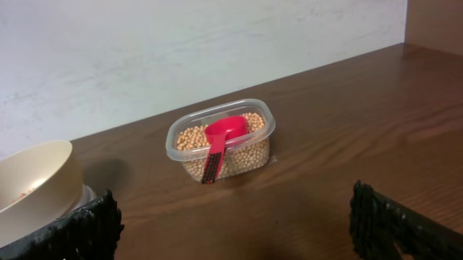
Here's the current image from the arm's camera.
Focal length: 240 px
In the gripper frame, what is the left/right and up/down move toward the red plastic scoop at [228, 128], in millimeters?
Go 2 millimeters left and 74 millimeters down.
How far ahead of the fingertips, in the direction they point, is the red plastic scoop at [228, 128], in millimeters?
248 millimeters or so.
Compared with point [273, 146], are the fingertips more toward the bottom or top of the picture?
The fingertips are nearer the bottom of the picture than point [273, 146].
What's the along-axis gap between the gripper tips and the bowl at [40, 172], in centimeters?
About 23.7 centimeters.
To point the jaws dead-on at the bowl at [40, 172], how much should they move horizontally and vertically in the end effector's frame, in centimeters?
Go 30.5 centimeters left and 14.8 centimeters down.
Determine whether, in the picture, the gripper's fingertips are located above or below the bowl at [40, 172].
The gripper's fingertips appear below the bowl at [40, 172] in the picture.
